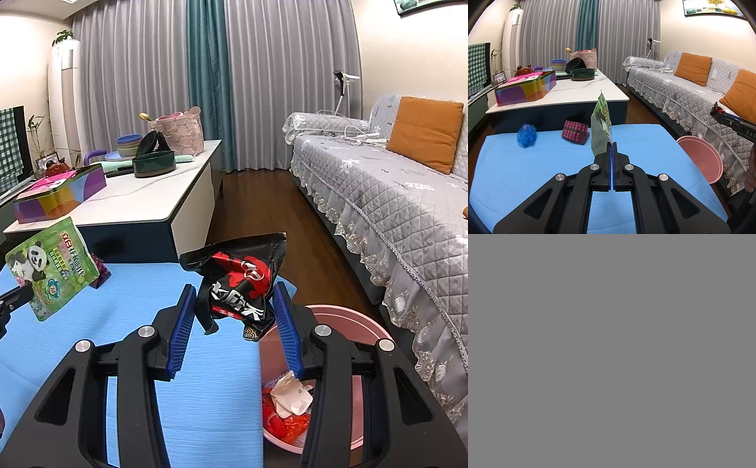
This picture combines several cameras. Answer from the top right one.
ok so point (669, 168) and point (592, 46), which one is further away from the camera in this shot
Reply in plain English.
Point (592, 46) is the more distant one.
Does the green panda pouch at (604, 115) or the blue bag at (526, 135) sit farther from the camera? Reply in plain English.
Farther: the blue bag
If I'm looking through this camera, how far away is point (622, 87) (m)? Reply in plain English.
Depth: 2.06 m.
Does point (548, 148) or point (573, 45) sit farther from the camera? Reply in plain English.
Point (573, 45).
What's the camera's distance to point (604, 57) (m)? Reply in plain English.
1.89 m, roughly.
